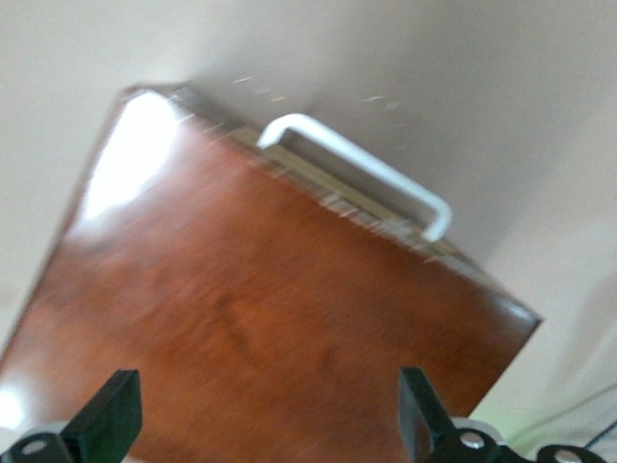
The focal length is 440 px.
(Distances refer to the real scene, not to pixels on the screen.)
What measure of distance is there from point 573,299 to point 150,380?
544 millimetres

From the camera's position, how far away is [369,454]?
14.53 inches

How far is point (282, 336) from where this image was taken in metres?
0.32

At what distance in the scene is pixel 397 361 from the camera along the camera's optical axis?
342mm

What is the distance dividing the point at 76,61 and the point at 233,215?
0.29 m

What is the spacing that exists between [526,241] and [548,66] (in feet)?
0.69

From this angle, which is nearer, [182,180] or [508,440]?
[182,180]

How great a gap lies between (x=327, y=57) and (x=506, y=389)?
0.51 m

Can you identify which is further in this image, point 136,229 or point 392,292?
point 392,292

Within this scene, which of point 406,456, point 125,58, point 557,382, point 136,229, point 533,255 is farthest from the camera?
point 557,382

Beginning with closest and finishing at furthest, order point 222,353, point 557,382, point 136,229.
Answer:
1. point 136,229
2. point 222,353
3. point 557,382

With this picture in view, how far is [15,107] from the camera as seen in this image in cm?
44.1

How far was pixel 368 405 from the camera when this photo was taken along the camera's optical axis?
13.87 inches

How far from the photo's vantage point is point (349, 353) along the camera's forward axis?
13.15 inches

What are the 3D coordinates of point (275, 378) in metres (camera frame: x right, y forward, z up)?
(-0.025, 0.333, -0.110)

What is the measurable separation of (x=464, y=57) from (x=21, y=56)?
0.46 meters

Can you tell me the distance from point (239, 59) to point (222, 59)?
0.058 ft

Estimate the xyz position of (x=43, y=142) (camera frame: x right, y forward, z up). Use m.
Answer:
(-0.282, 0.456, 0.094)

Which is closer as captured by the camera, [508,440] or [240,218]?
[240,218]

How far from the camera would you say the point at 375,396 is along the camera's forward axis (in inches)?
13.80

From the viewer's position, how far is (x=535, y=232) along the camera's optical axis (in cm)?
55.7

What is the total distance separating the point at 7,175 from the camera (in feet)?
1.51

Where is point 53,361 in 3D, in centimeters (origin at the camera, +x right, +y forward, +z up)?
(-18.1, 30.8, -9.2)
